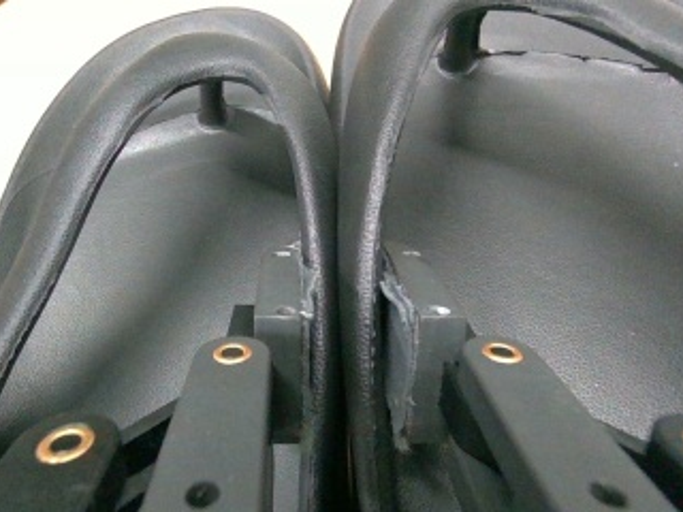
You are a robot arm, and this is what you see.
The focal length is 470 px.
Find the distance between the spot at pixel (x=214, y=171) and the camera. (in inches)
About 6.7 inches.
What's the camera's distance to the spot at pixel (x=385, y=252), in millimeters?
About 95 millimeters.
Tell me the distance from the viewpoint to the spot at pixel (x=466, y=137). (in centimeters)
About 17.3 centimeters.
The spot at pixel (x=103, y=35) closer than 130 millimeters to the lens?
No.
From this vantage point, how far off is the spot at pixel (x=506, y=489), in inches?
About 2.5 inches.
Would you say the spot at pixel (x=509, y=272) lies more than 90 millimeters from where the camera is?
Yes.
